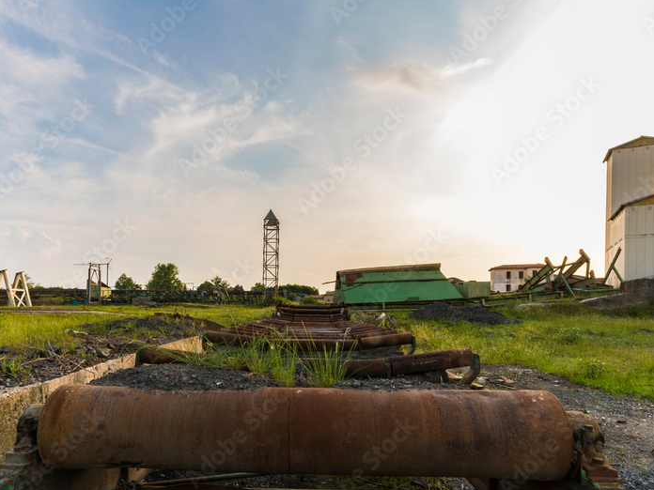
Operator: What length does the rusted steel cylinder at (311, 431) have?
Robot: 1.131m.
